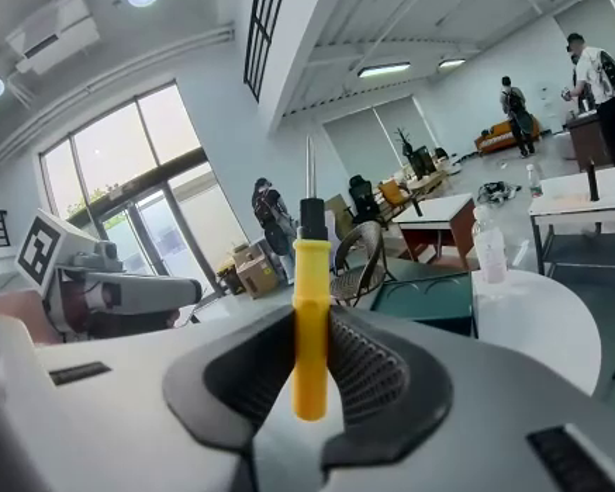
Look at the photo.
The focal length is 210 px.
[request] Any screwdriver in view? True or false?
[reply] true
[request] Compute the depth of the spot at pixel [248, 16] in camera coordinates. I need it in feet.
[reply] 6.7 ft
